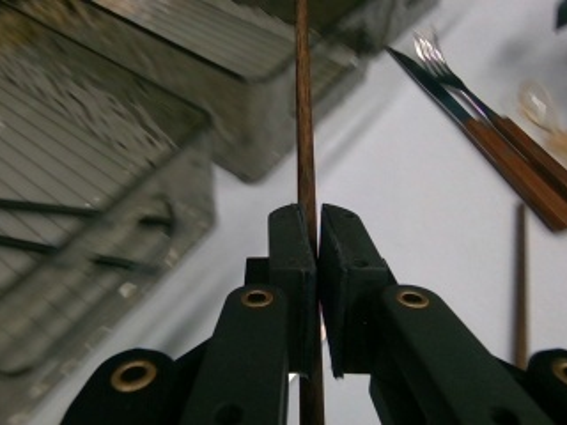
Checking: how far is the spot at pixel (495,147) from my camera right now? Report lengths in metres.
0.265 metres
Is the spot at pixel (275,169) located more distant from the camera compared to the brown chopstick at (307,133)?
Yes
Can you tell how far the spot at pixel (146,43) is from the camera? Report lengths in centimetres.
20.3 centimetres
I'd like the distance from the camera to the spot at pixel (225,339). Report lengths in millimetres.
60 millimetres
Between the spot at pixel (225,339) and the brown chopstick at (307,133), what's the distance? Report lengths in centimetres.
9.0 centimetres
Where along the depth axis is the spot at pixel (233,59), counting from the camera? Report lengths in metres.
0.318 metres
